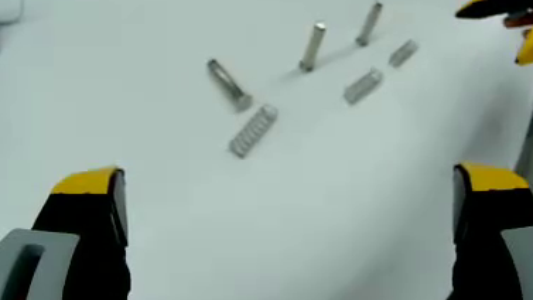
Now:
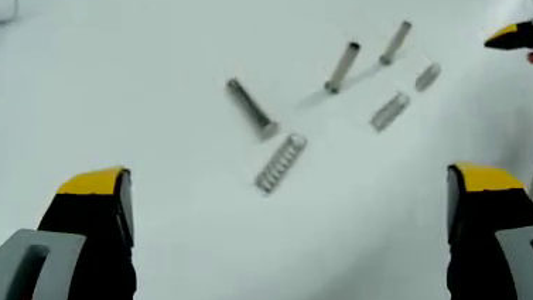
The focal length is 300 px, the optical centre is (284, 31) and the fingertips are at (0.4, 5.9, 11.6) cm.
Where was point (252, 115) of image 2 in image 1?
[228, 89]
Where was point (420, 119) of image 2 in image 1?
[396, 94]
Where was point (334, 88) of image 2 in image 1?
[308, 67]
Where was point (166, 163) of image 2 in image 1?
[153, 147]
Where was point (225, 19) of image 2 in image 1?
[209, 9]
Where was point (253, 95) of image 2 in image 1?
[229, 73]
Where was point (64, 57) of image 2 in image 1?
[64, 50]
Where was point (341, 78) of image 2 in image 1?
[313, 57]
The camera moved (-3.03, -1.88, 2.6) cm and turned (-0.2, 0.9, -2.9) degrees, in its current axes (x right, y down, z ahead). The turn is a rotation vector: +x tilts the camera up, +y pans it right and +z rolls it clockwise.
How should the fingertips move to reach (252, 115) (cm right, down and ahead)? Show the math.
In image 1: (228, 89)
Lens distortion: small
Without the rotation = (228, 89) rotated by (0.2, -0.9, 2.9) degrees = (220, 85)
Shift in x = 220 - 252 = -32 px
Pixels from centre = 220 - 284 = -64 px
Depth = (focal length · move right - pixels from centre · move ahead) / shift = (300 · (-3.03) - (-64) · 2.6) / (-32) = (-909 - (-166.4)) / (-32) = -742.6 / (-32) = 23.2 cm
Right of the camera ≈ -2.6 cm
Down from the camera ≈ 6.7 cm
From the fingertips = (right, down, depth) - fingertips = (-2.6, 6.7, 23.2) - (0.4, 5.9, 11.6) = (-3.0, 0.8, 11.6) cm
Between the fingers? no
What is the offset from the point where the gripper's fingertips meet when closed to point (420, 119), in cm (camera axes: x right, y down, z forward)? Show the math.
In image 1: (396, 94)
Lens distortion: too large to triangulate
Estimated depth ≈ 28.0 cm
Right of the camera ≈ 14.1 cm
Down from the camera ≈ 9.2 cm
From the fingertips = (right, down, depth) - fingertips = (14.1, 9.2, 28.0) - (0.4, 5.9, 11.6) = (13.7, 3.3, 16.4) cm
Between the fingers? no
